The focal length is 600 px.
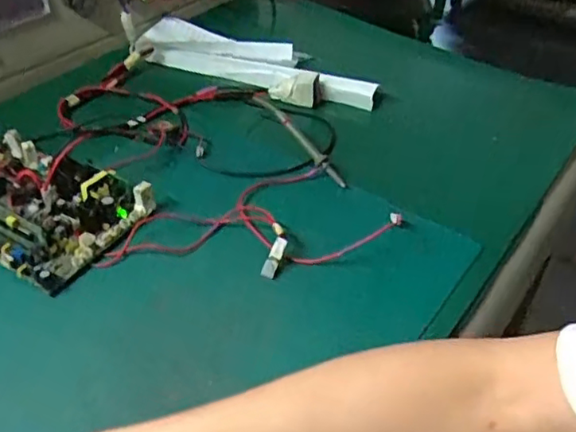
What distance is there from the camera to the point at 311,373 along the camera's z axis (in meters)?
0.33

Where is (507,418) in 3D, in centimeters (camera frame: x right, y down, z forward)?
(11.2, 10.3, 30.5)

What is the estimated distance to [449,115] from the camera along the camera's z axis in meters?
0.82

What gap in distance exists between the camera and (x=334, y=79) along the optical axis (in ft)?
2.28

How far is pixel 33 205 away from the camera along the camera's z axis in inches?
20.78

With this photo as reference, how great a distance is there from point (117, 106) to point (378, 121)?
1.009 ft

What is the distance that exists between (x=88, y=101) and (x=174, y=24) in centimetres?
19.7

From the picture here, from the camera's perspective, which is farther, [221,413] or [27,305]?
[27,305]

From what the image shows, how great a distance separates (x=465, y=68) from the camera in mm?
773

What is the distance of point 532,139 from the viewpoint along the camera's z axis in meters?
0.84

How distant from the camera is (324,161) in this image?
22.87 inches

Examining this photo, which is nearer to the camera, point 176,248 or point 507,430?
point 507,430

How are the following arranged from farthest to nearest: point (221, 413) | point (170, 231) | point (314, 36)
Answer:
1. point (314, 36)
2. point (170, 231)
3. point (221, 413)

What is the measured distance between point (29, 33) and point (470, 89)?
0.55 meters

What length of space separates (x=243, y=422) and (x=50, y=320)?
22.0 centimetres

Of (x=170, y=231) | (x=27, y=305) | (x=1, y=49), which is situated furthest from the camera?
(x=1, y=49)

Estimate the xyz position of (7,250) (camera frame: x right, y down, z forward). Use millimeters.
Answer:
(-228, 28, 487)

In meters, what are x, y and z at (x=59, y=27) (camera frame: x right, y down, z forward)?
(-0.280, -0.231, 0.731)

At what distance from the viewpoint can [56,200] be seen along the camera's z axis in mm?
516

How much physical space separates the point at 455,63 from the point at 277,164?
0.972 ft

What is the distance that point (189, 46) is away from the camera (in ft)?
2.55
